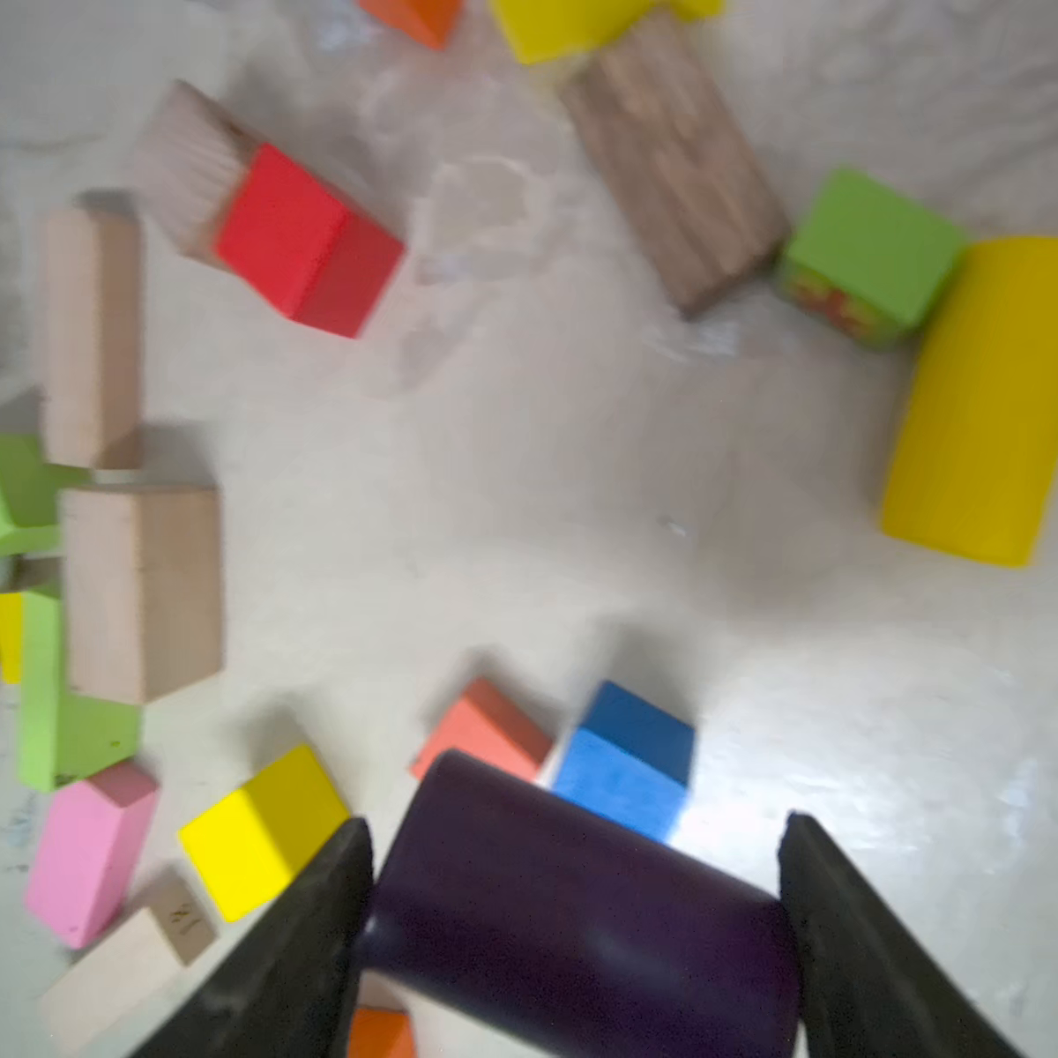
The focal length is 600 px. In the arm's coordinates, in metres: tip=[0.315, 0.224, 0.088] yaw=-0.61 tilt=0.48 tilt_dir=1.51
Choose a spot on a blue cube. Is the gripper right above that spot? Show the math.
Blue cube: pixel (623, 770)
Spot straight below the gripper: (579, 864)
Gap right in the picture ≈ -0.002 m
Gap up in the picture ≈ -0.006 m (as if seen from straight overhead; perspective puts the point's pixel above the landing spot)
Picture right, in the arm's axes = (cos(yaw), sin(yaw)) = (cos(-0.61), sin(-0.61)) = (0.820, -0.573)
Picture up, in the arm's axes = (-sin(yaw), cos(yaw)) = (0.573, 0.820)
Move = gap right * picture right + gap up * picture up = -0.002 * (0.820, -0.573) + (-0.006) * (0.573, 0.820) = (-0.005, -0.004) m
Goal = tip + move = (0.315, 0.224) + (-0.005, -0.004) = (0.310, 0.220) m
Length of the move = sqrt((-0.005)^2 + (-0.004)^2) = 0.006 m
Lined up (within 0.02 m)? 0.006 < 0.02, so yes
